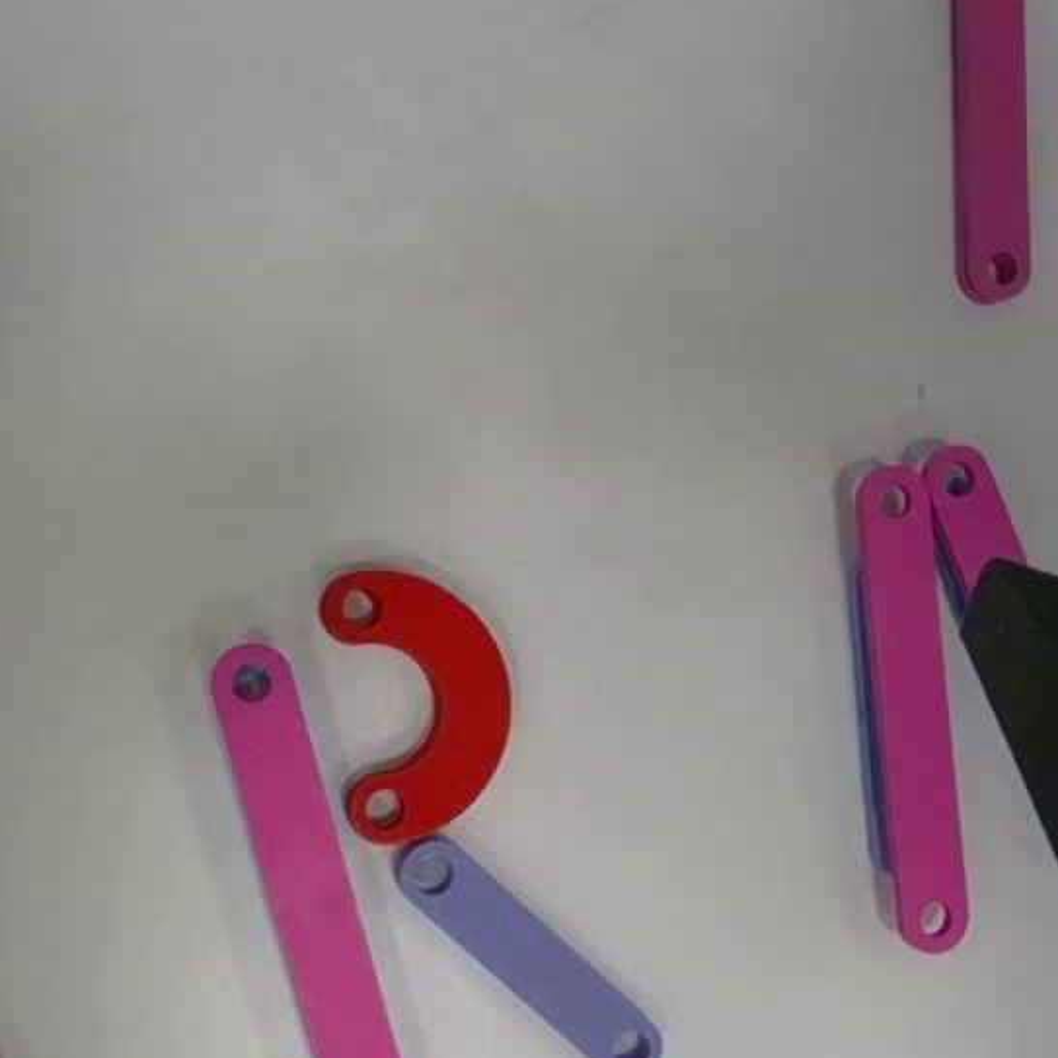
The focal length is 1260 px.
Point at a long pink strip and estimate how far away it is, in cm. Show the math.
Position in the image: (893, 505)
Edges: (886, 468), (931, 951)
Size in pixels = √((931 - 886)² + (951 - 468)²) = 485 px
True size ≈ 13.0 cm
Distance = focal length · true size / size in pixels = 1260 · 13.0 / 485 = 33.8 cm
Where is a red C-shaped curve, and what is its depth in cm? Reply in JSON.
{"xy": [380, 608], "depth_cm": 31.6}
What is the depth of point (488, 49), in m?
0.33
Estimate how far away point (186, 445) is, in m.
0.31
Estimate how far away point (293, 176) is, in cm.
31.6
